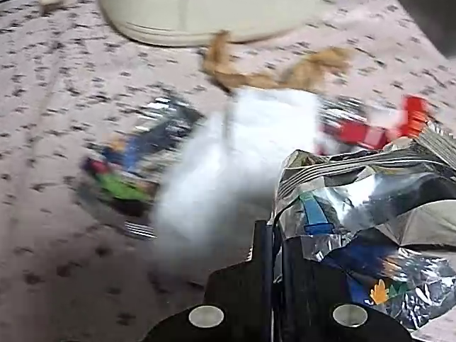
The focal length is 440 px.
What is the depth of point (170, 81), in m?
0.332
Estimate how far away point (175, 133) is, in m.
0.270
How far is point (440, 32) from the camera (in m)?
0.621
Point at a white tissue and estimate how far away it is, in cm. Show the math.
Position in the image: (219, 191)
Edge pixels: (168, 275), (287, 89)
Apparent span = √((287 − 168)² + (275 − 89)²) = 221 px
Actual span ≈ 12.2 cm
Distance = focal length × actual span ÷ apparent span = 440 × 12.2 ÷ 221 = 24.3 cm
